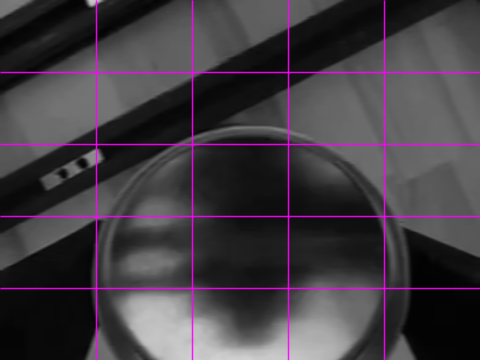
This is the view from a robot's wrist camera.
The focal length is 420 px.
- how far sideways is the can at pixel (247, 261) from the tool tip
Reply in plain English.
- The horizontal offset in the image from the tool tip to the can at pixel (247, 261) is 0.1 inches left.
